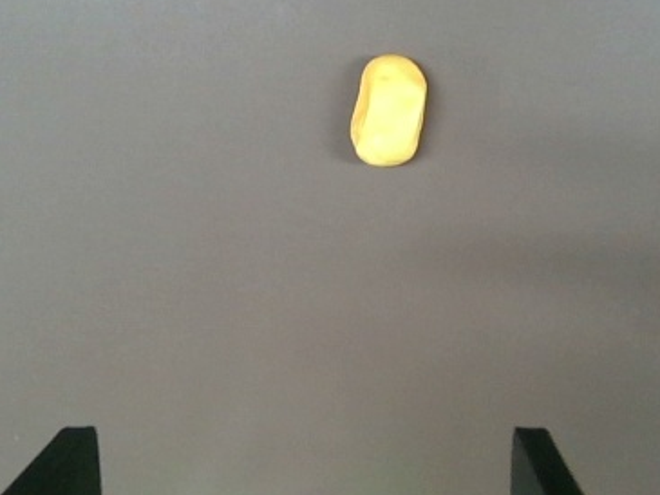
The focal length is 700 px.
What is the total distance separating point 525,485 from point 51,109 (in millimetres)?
575

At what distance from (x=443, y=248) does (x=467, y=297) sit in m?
0.05

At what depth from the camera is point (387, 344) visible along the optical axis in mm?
652

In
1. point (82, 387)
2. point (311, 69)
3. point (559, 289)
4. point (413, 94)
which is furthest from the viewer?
point (82, 387)

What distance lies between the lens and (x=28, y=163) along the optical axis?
0.63 meters

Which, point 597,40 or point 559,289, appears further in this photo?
point 559,289

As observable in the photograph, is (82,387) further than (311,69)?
Yes

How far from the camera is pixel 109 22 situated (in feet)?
1.92

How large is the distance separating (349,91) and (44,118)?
0.27 m

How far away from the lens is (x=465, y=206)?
0.61 m

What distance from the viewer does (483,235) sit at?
616 mm

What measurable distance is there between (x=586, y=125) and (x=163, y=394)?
18.15 inches

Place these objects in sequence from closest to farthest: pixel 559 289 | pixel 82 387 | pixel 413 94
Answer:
pixel 413 94 → pixel 559 289 → pixel 82 387

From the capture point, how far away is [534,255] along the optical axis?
0.62m

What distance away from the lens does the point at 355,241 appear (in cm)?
62.6

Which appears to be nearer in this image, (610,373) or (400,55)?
(400,55)

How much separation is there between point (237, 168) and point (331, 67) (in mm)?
120

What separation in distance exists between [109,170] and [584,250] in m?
0.43

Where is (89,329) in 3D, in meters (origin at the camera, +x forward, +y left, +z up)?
(0.672, 0.227, -0.077)

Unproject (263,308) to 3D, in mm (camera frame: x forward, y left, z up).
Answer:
(651, 61, -55)

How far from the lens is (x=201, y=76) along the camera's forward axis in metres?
0.59

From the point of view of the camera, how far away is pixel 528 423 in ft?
2.18

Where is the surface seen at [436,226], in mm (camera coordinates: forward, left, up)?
(617, -94, 19)
